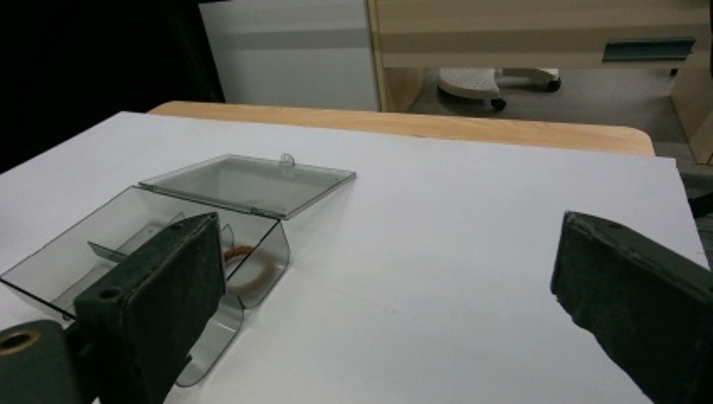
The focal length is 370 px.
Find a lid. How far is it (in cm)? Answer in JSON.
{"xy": [253, 186], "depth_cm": 39.7}
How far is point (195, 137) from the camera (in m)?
0.527
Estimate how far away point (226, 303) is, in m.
0.245
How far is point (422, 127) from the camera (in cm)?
49.1
